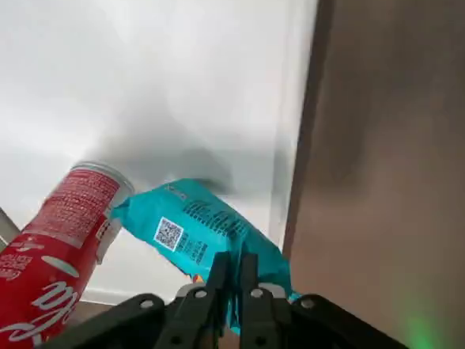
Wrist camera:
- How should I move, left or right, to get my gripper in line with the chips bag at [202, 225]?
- left
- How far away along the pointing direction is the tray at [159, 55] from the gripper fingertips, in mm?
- 22 mm
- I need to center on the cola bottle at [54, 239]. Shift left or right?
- left
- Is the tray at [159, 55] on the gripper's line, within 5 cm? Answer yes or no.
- no
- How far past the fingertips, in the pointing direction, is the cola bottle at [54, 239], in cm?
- 2.3 cm
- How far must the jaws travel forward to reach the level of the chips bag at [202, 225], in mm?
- 6 mm
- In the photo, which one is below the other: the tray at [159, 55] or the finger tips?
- the finger tips
